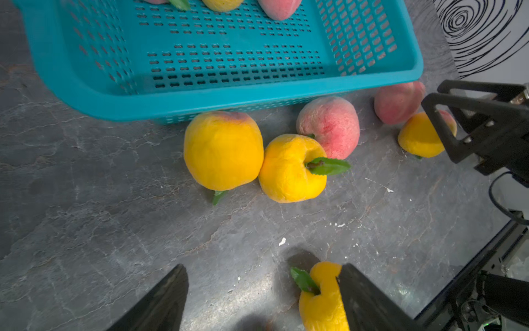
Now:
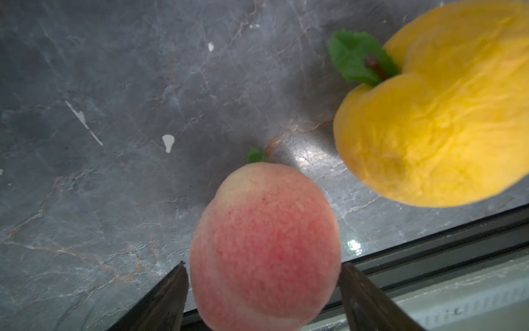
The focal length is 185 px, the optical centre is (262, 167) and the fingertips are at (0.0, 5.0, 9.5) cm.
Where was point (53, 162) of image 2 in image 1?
out of view
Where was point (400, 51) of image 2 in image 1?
[317, 281]
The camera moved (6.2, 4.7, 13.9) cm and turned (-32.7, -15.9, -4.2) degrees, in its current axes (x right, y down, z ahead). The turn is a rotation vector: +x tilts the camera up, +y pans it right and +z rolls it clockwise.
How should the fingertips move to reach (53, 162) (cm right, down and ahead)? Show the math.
Same point in image 1: out of view, so can't triangulate
Depth ≈ 11.0 cm
Right of the camera = (x − centre x) × depth / focal length = (53 − 262) × 11.0 / 185 = -12.4 cm
Down from the camera = (y − centre y) × depth / focal length = (162 − 167) × 11.0 / 185 = -0.3 cm
From the fingertips = (right, down, depth) − fingertips = (-12.4, -0.3, 11.0) − (0.0, 5.0, 9.5) = (-12.4, -5.3, 1.5) cm
Between the fingers? no
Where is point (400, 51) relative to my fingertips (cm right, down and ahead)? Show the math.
Same point in image 1: (317, 281)
Lens distortion: small, but non-square pixels can throw off triangulation
Depth ≈ 7.7 cm
Right of the camera ≈ 5.7 cm
Down from the camera ≈ -4.5 cm
From the fingertips = (right, down, depth) − fingertips = (5.7, -4.5, 7.7) − (0.0, 5.0, 9.5) = (5.7, -9.5, -1.8) cm
Between the fingers? no
